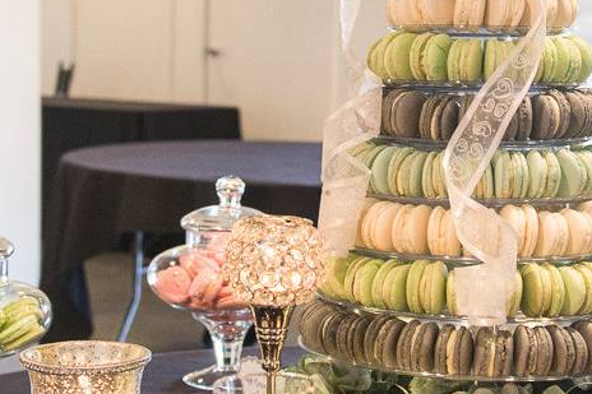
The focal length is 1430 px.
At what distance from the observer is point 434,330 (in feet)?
4.42

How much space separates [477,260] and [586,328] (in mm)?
130

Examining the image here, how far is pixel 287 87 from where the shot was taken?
8463 mm

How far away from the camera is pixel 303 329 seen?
1.47 meters

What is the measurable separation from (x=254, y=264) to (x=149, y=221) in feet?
9.81

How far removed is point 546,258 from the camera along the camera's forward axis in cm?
136

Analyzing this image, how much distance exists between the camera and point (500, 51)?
1366mm

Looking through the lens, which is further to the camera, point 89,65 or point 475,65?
point 89,65

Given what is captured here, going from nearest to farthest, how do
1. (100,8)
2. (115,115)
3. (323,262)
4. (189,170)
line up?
(323,262) < (189,170) < (115,115) < (100,8)

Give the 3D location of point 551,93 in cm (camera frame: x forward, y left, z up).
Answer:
(140, -25, 10)

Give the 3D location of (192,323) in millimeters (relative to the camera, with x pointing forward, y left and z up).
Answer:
(5837, 421, -512)

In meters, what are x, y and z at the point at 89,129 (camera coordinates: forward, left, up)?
(7.68, 1.10, 0.36)

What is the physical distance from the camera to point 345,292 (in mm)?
1408

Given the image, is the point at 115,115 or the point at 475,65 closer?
the point at 475,65

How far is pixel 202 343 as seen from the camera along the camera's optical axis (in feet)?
17.4

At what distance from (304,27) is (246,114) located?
0.66 meters

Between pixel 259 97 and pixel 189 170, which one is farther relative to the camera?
pixel 259 97

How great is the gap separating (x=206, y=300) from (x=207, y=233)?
0.41 ft

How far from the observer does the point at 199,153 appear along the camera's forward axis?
16.0 ft

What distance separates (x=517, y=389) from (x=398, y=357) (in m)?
0.12

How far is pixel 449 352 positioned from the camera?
1.33 m

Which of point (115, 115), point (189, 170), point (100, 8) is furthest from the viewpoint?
point (100, 8)

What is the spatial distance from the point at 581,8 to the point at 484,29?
4.61m
